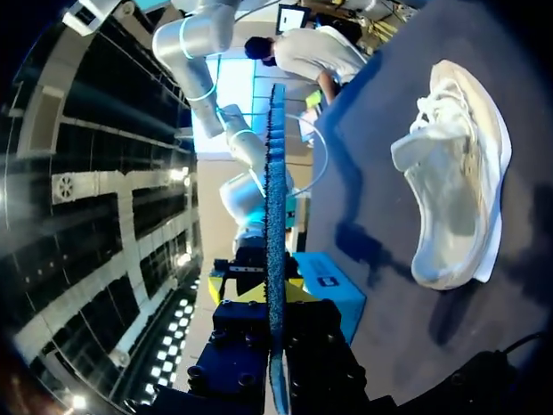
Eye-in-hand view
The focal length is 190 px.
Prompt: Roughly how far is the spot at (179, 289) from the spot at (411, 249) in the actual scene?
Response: The estimated distance from the spot at (411, 249) to the spot at (179, 289) is 6604 mm.

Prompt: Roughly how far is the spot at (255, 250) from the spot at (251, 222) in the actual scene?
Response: The estimated distance from the spot at (251, 222) to the spot at (255, 250) is 120 mm.

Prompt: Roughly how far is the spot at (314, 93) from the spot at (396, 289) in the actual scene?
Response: The estimated distance from the spot at (396, 289) to the spot at (314, 93) is 1801 mm.

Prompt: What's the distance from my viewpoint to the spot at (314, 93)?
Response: From the lens, the spot at (314, 93) is about 1565 mm away.

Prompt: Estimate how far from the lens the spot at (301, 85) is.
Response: In camera coordinates, the spot at (301, 85) has a depth of 1759 mm.

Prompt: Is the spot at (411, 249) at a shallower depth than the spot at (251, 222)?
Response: Yep.

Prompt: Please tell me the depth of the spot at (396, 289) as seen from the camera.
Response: Measured from the camera, the spot at (396, 289) is 289 mm away.

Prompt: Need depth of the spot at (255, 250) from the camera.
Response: In this image, the depth of the spot at (255, 250) is roughly 309 mm.

